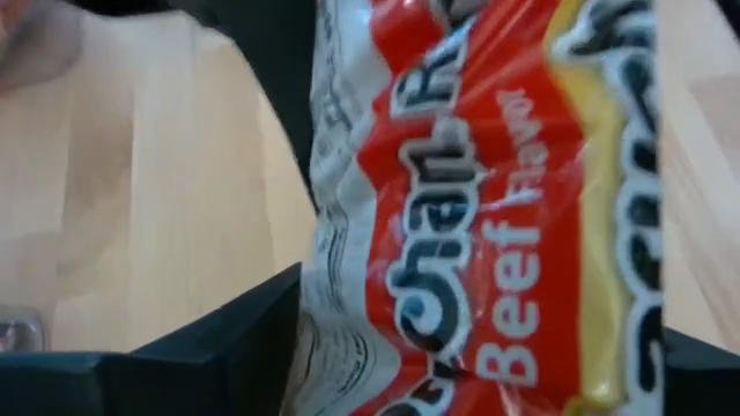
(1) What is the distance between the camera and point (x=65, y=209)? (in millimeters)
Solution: 249 mm from the camera.
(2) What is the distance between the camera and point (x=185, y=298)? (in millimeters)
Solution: 224 mm from the camera.
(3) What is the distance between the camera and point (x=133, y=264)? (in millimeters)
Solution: 234 mm from the camera.
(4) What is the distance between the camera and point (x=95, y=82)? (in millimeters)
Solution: 280 mm from the camera.
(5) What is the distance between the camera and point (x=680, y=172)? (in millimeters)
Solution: 223 mm from the camera.
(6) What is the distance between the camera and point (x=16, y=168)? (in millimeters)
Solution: 262 mm from the camera.
